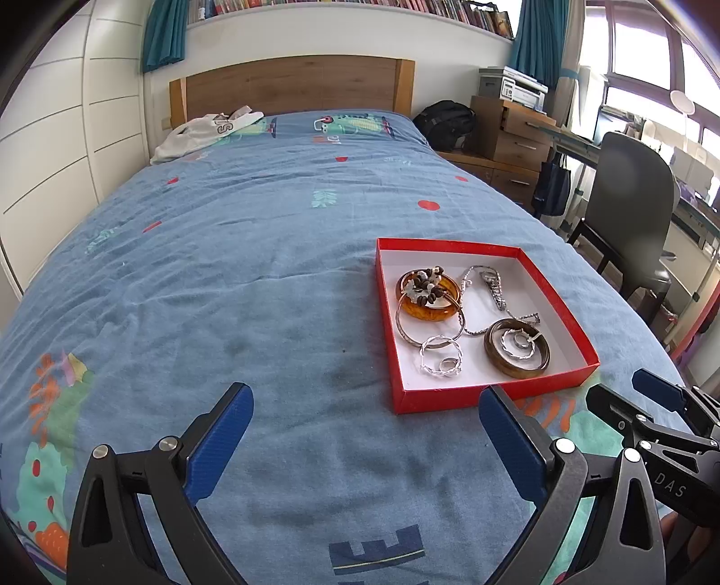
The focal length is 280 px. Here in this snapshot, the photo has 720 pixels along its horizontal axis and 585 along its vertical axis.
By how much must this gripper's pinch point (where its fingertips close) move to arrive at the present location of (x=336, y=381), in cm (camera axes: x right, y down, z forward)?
(-2.4, 2.5, 8.6)

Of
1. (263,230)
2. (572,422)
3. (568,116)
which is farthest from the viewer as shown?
(568,116)

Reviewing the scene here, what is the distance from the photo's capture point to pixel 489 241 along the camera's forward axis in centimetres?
40.0

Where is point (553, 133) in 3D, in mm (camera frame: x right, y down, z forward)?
(1018, -942, 1029)

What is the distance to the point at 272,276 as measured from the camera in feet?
1.01

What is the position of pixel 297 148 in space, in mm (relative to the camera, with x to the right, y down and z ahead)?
(-241, -559, 845)

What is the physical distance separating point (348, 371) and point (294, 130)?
127.4 centimetres

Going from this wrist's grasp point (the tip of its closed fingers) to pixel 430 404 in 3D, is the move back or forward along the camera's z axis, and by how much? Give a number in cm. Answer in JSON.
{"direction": "forward", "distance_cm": 6.2}

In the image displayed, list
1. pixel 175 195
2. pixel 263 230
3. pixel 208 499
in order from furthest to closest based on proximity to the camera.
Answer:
pixel 175 195 > pixel 263 230 > pixel 208 499

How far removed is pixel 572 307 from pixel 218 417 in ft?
1.28

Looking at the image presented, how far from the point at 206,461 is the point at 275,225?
387 millimetres

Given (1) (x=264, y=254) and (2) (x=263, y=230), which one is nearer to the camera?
(1) (x=264, y=254)

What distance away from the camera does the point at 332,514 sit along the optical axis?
14.4 cm

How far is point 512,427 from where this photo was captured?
7.8 cm

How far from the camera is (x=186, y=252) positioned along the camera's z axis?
0.34 m

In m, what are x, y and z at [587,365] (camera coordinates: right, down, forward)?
(0.223, 0.059, 0.210)

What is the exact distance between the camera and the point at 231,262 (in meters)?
0.32

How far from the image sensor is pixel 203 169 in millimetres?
706

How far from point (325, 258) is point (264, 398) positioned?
0.19 metres

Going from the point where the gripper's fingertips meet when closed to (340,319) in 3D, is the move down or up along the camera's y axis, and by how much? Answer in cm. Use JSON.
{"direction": "up", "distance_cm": 2.3}

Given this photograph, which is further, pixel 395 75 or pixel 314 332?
pixel 395 75

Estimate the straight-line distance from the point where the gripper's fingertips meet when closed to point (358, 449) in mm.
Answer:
81

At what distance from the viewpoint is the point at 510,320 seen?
0.27 meters

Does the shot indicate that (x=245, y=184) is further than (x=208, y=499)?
Yes

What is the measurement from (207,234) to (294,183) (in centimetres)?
25.5

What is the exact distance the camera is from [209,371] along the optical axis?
21.6cm

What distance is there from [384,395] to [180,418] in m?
0.17
